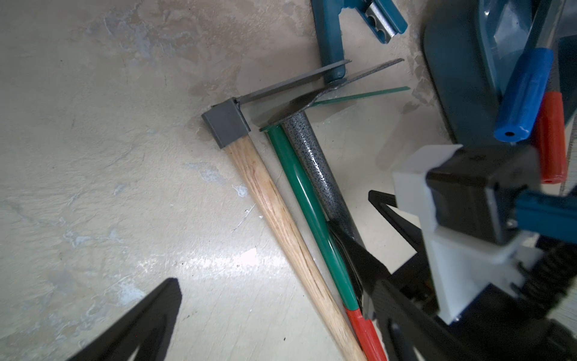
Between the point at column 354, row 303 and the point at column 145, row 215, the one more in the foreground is the point at column 145, row 215.
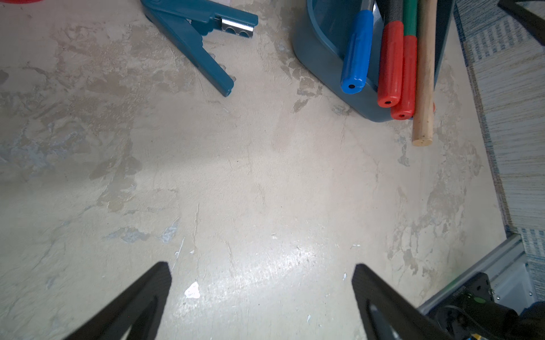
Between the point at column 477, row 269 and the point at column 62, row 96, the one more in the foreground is the point at column 62, row 96.
